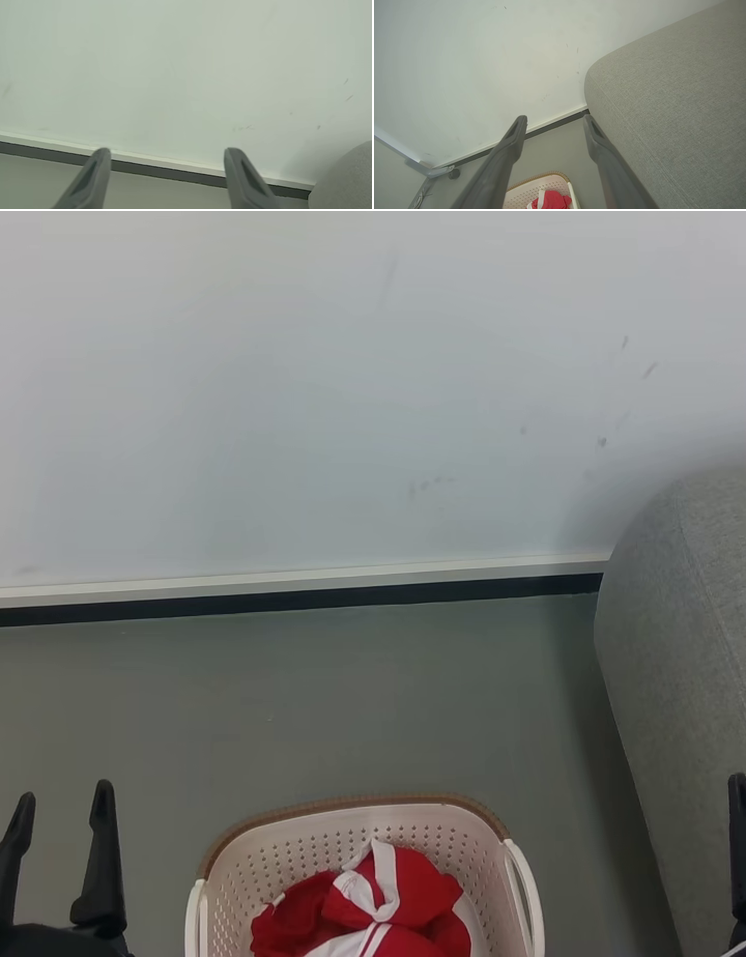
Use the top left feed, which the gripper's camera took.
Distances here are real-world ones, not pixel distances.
Measure how far the spot at x=125, y=131 and the spot at x=191, y=72 are from each other. A rough figure will do. Spell it out. twenty-two centimetres
Distance between the spot at x=145, y=67 and the spot at x=45, y=146 please
A rough figure will do. Spell it out. thirty-two centimetres
How far apart, point to point, are the spot at x=22, y=77 and the spot at x=141, y=85? A rough figure will do. Spell it out. twenty-six centimetres
Is the spot at x=22, y=77 less than 50 centimetres away from where the picture was taken? (yes/no) no
Tell me the distance from the viewpoint to the spot at x=141, y=85. A rough figure will do. Spell it out. sixty-five centimetres
What's the distance from my viewpoint to the spot at x=125, y=131? A rough figure will do. Spell it out. seventy centimetres
I want to know how far the spot at x=145, y=67 is from the camera. A rough figure will do. Spell it out. sixty-four centimetres
How far into the scene is the spot at x=191, y=72, counting from the camera? A rough figure will do. Spell it out. sixty-five centimetres
